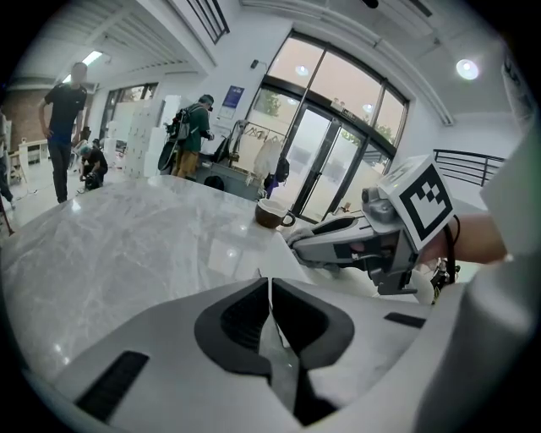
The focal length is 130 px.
depth excess of the spot at (324, 195) over the spot at (182, 132) (m): 1.5
depth excess of the spot at (288, 200) over the spot at (231, 196) (m): 2.4
depth excess of the spot at (331, 183) over the spot at (171, 265) (m): 2.6
line length the spot at (331, 183) to the spot at (288, 200) (m): 1.1
depth reading for the spot at (337, 205) (m): 2.8
est. distance the spot at (182, 132) to the spot at (337, 205) (m): 3.3
measured distance the spot at (324, 195) to the spot at (171, 265) (m): 3.1
